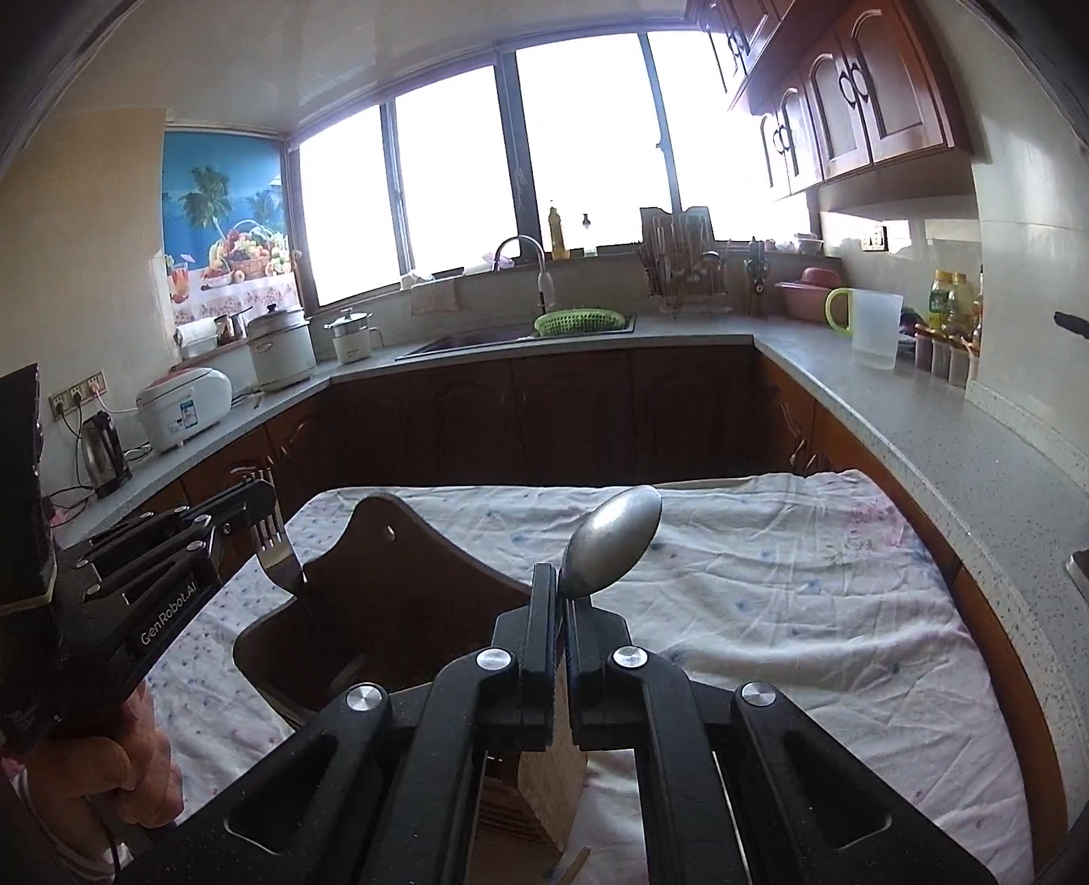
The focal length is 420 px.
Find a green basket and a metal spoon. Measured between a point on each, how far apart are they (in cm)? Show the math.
Green basket: pixel (584, 320), depth: about 123.2 cm
Metal spoon: pixel (610, 539), depth: about 10.8 cm
Gap across the image: about 47.5 cm
Depth gap = 123.2 - 10.8 = 112.4 cm
Total distance = sqrt(gap across the image^2 + depth gap^2) = sqrt(47.5^2 + 112.4^2) = 122.0 cm
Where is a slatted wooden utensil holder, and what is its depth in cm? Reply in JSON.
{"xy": [399, 600], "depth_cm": 16.4}
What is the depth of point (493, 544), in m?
0.42
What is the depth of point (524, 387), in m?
1.25
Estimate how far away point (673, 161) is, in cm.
139.9
